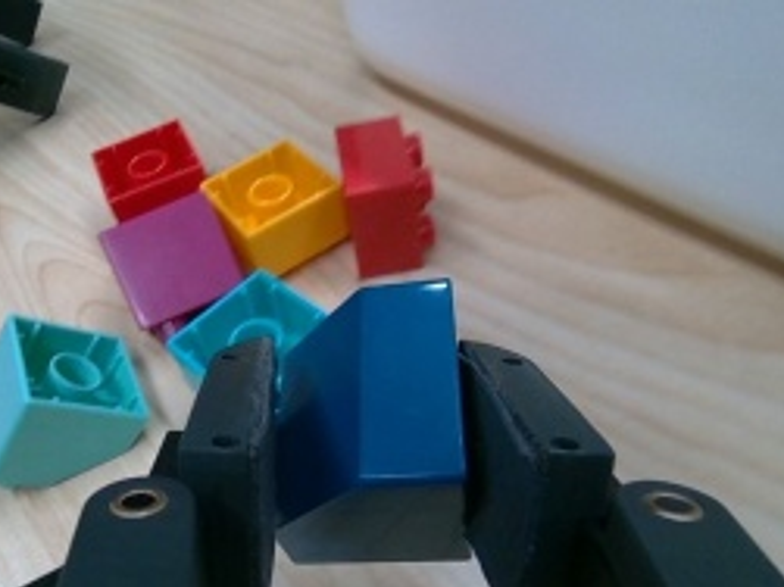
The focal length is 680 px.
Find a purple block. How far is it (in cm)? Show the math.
Position in the image: (167, 248)
Opposite edges: (123, 284), (223, 234)
Apparent size = √((223 − 123)² + (284 − 234)²) = 112 px
Actual size ≈ 3.0 cm
Depth = focal length × actual size / apparent size = 680 × 3.0 / 112 = 18.2 cm
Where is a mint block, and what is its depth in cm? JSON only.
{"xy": [57, 401], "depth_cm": 15.5}
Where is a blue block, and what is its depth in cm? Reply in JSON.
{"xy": [376, 413], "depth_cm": 8.8}
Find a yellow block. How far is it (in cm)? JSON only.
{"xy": [276, 195], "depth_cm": 20.2}
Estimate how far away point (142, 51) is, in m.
0.31
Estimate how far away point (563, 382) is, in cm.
16.5
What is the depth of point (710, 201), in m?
0.17
